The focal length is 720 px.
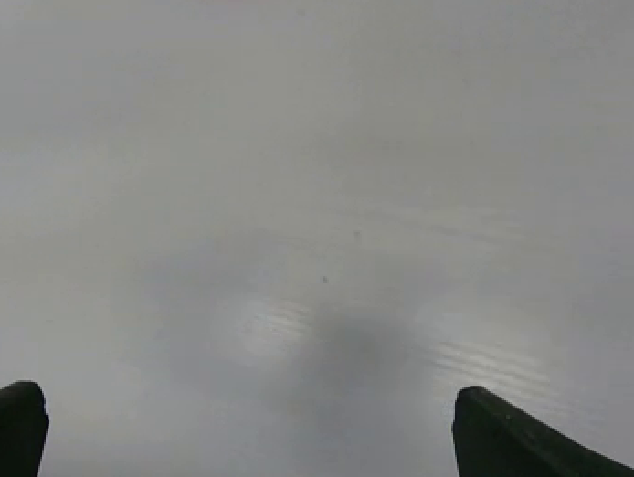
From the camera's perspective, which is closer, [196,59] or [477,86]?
[477,86]

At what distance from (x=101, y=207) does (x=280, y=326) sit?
165 mm

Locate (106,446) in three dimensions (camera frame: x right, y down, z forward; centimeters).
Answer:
(-12.6, 12.5, 41.5)

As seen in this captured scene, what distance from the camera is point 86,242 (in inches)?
18.52

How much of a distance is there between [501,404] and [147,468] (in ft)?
1.038

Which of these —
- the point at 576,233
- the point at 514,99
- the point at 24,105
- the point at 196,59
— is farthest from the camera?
the point at 24,105

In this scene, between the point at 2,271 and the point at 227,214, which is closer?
the point at 227,214

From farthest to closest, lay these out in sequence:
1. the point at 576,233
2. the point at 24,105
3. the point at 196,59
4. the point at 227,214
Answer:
the point at 24,105, the point at 196,59, the point at 227,214, the point at 576,233

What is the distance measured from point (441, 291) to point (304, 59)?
0.168 metres

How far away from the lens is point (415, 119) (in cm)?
39.1

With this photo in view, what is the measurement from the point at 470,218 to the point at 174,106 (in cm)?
21.4

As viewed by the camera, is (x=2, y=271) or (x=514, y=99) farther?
(x=2, y=271)

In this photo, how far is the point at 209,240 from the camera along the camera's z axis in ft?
1.398

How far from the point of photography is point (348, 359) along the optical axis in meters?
0.366

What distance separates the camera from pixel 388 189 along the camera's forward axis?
1.266 ft

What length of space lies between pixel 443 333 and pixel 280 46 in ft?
0.676

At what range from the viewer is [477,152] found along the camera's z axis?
1.215 ft

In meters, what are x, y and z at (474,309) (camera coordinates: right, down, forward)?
(0.075, 0.034, 0.346)

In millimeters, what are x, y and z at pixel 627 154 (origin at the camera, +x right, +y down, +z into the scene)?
(141, -38, 339)

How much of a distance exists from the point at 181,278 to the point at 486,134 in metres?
0.191

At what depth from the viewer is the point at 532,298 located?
0.337 m

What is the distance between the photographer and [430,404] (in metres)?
0.341

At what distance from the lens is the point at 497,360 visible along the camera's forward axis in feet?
1.096
